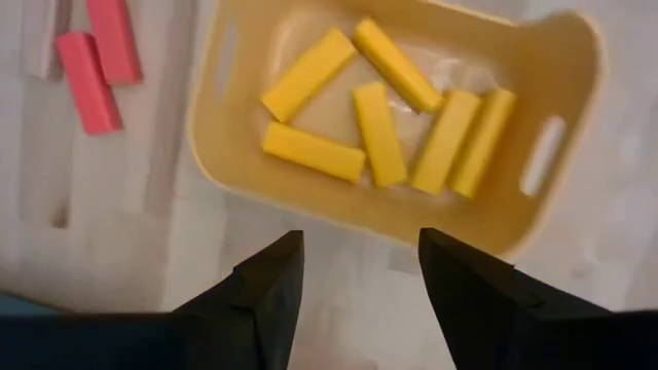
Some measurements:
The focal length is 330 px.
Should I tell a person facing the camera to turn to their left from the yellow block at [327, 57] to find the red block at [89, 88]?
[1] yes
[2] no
[2] no
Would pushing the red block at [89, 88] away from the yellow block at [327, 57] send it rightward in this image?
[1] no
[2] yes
[1] no
